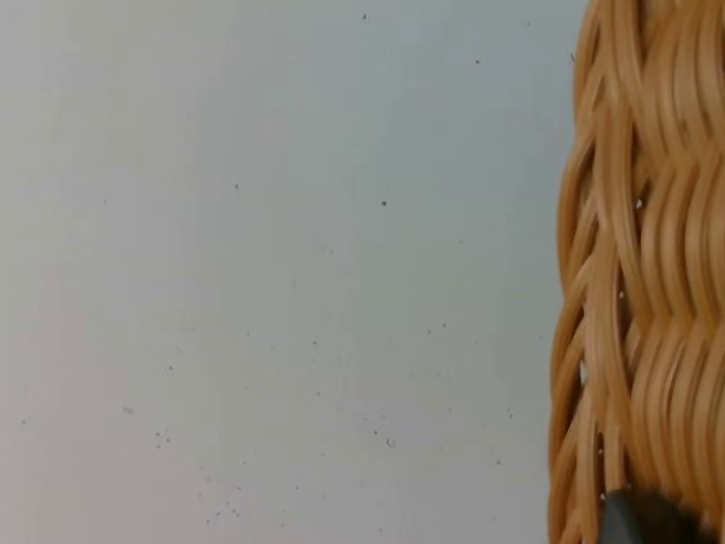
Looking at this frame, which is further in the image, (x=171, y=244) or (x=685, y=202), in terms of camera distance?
(x=171, y=244)

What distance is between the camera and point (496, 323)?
0.309 m

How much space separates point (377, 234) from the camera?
298 millimetres

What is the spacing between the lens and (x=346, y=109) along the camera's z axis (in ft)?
0.984

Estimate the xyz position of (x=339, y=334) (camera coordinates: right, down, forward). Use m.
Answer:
(-0.008, 0.021, 0.290)

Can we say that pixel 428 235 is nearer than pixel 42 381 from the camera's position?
No

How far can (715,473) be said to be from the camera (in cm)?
8.5

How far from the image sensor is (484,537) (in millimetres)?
298

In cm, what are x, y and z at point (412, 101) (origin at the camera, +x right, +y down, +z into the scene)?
(1.8, -6.1, 30.8)

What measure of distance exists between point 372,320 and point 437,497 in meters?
0.065

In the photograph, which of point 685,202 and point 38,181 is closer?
point 685,202

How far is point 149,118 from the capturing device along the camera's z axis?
27.9 cm

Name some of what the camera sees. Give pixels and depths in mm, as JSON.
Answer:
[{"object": "weave", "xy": [682, 260], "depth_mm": 89}]

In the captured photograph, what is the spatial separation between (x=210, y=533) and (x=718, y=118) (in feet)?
0.730

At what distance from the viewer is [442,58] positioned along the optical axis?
0.314 meters

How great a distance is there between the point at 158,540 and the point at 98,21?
163mm

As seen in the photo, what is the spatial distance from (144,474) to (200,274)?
6.5cm

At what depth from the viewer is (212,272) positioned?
0.279 meters
